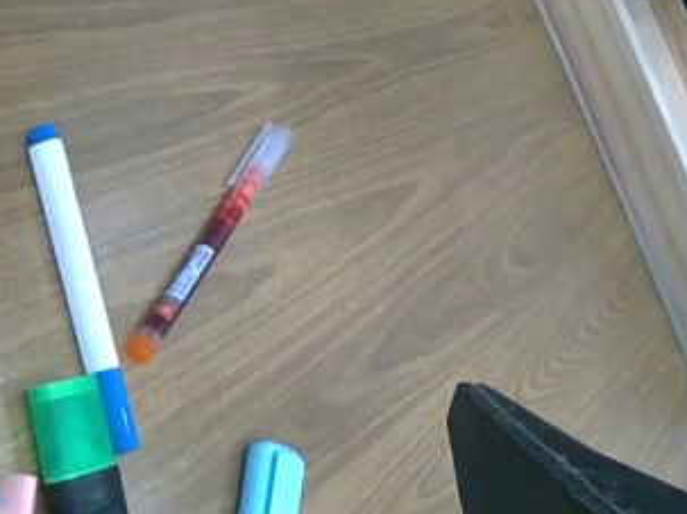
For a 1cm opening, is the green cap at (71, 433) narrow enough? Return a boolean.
false
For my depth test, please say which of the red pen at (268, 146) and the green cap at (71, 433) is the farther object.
the red pen
